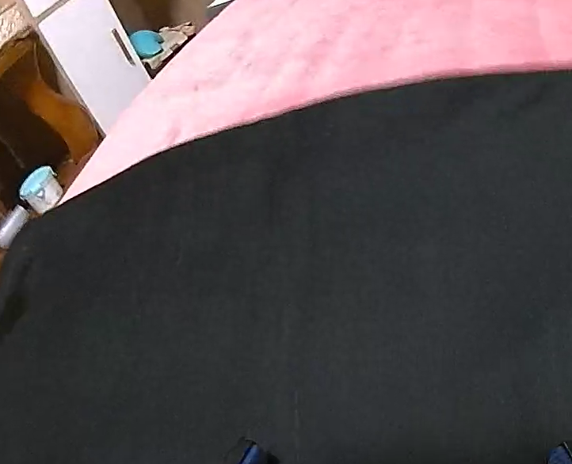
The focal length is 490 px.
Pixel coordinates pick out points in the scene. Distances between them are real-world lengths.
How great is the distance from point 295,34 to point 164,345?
1.019 ft

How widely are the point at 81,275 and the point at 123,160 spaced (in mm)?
153

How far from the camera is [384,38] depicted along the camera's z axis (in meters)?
0.34

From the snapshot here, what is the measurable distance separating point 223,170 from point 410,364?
0.15 meters

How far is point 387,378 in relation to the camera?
15.4 centimetres

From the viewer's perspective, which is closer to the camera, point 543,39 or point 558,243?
point 558,243

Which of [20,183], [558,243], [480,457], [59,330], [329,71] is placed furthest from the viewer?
[20,183]

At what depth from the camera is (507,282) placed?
0.504 ft

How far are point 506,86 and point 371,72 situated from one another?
0.345 ft

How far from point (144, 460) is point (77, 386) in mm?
64

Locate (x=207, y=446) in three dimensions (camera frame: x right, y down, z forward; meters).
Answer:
(-0.032, 0.076, 0.166)

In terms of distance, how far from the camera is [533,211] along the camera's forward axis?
0.17 m

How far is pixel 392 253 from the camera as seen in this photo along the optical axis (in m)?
0.18

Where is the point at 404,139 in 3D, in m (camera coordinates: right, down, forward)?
(0.053, -0.044, 0.219)

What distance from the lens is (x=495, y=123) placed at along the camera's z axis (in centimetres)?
20.4

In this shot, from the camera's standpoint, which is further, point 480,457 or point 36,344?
point 36,344

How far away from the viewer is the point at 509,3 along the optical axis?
0.32 metres

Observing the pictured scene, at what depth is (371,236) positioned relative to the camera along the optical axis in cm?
19.0

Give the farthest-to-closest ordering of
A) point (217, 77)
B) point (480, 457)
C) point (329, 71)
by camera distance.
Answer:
1. point (217, 77)
2. point (329, 71)
3. point (480, 457)

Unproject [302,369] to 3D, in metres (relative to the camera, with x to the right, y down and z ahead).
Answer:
(0.005, 0.049, 0.170)

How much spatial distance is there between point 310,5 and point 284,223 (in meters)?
0.34

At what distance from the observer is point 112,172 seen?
384 millimetres

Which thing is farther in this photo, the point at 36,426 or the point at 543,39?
the point at 543,39
